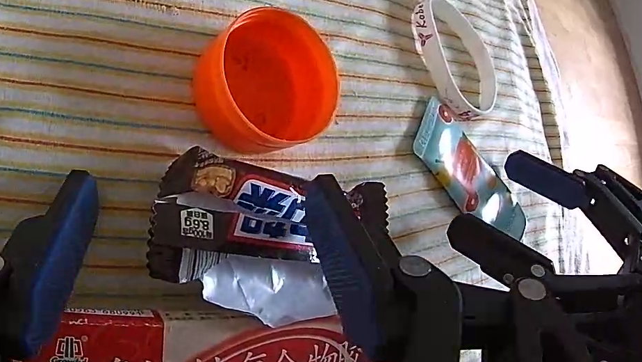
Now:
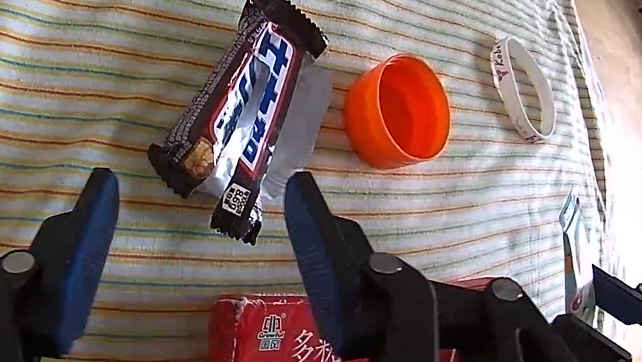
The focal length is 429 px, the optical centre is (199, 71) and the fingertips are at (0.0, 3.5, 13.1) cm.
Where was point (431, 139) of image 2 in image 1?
[312, 116]
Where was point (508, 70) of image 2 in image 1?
[433, 33]
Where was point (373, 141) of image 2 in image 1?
[224, 119]
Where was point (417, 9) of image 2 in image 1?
out of view
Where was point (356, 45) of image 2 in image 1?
[216, 1]
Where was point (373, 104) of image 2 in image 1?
[218, 71]
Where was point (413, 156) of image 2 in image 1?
[277, 137]
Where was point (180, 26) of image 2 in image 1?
out of view
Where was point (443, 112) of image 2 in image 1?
[330, 81]
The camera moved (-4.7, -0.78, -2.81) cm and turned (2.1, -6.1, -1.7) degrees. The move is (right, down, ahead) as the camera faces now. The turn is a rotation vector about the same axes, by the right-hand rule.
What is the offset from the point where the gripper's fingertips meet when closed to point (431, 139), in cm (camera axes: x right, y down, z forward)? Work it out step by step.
Match in image 1: (312, 116)
Lens distortion: too large to triangulate
Depth by eye ≈ 16.2 cm
Right of the camera ≈ 9.9 cm
Down from the camera ≈ 2.9 cm
From the fingertips = (right, down, depth) - fingertips = (9.9, 2.9, 16.2) - (0.0, 3.5, 13.1) = (9.9, -0.6, 3.1) cm
Would the fingertips close on that exact spot? no
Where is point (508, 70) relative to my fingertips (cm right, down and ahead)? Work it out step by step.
Match in image 1: (433, 33)
Lens distortion: too large to triangulate
Depth by eye ≈ 20.9 cm
Right of the camera ≈ 18.6 cm
Down from the camera ≈ 0.0 cm
From the fingertips = (right, down, depth) - fingertips = (18.6, 0.0, 20.9) - (0.0, 3.5, 13.1) = (18.6, -3.5, 7.8) cm
Would the fingertips close on that exact spot? no
